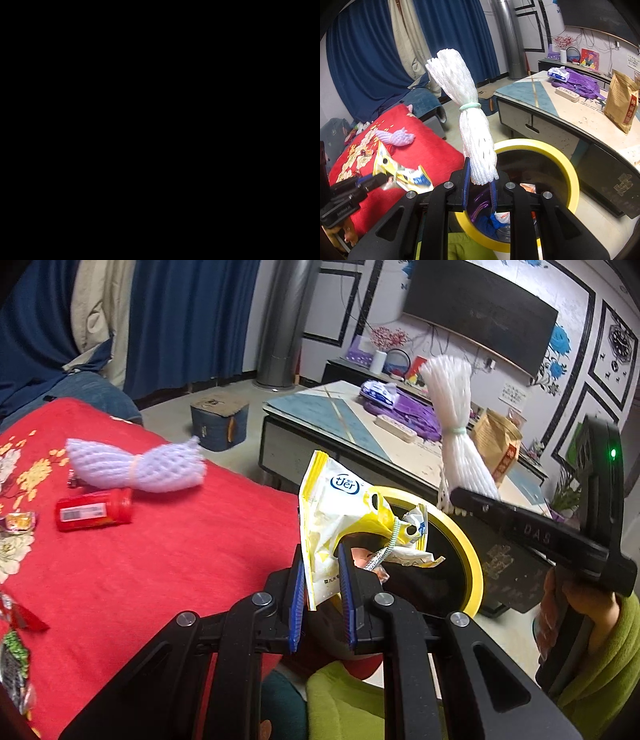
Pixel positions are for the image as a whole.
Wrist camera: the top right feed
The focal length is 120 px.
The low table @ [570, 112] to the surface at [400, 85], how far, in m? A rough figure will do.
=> 1.93 m
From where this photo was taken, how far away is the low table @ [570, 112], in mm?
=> 465 mm
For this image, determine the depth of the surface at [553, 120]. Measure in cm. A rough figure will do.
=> 49 cm
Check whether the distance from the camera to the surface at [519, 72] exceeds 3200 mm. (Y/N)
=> N
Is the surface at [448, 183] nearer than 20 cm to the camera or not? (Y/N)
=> Y
